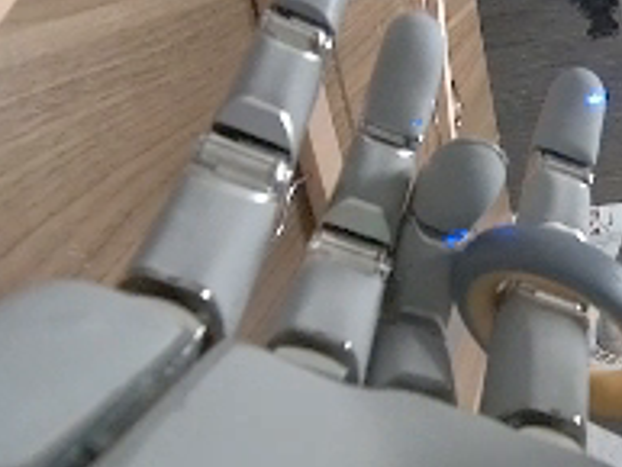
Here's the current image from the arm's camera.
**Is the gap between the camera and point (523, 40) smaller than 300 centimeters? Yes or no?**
yes

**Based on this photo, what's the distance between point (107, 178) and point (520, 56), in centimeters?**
about 200.9 centimeters

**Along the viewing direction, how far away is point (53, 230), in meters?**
about 0.281 meters

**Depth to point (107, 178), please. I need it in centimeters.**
about 30.7 centimeters

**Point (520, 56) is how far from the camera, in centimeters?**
about 211.6 centimeters

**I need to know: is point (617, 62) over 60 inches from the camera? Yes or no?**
yes

